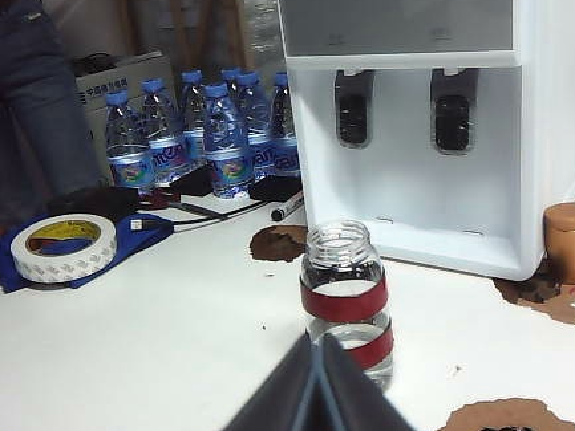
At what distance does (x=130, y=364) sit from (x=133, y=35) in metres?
2.536

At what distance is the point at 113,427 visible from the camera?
475 millimetres

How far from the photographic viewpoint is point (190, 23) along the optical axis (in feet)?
8.589

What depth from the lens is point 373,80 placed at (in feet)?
1.945

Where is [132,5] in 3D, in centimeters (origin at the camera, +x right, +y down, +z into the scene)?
(-71.1, -96.2, 276.1)

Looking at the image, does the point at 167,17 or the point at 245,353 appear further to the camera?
the point at 167,17

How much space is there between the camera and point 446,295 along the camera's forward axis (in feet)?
1.886

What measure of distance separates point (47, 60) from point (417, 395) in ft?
4.269

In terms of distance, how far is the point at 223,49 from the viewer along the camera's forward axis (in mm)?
2569

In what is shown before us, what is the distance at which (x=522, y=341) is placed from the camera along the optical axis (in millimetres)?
497

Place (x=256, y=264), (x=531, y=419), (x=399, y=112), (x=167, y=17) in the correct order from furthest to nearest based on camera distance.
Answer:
(x=167, y=17)
(x=256, y=264)
(x=399, y=112)
(x=531, y=419)

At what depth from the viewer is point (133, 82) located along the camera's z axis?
2278 mm

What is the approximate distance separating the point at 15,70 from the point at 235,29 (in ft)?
4.035

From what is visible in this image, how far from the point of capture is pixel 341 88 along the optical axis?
599mm

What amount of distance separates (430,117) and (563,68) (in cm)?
13.4

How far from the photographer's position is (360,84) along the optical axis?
1.930 feet

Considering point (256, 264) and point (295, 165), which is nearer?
point (256, 264)

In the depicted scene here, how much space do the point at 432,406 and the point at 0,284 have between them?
52.3 centimetres

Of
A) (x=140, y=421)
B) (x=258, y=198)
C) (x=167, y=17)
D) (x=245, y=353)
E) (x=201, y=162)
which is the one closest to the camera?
(x=140, y=421)

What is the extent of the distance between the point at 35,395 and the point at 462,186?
442 mm

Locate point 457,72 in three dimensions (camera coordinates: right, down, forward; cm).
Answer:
(14.9, -12.5, 52.0)

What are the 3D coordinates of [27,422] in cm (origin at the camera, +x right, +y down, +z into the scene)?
(-20.7, 16.5, 49.7)

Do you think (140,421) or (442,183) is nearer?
(140,421)
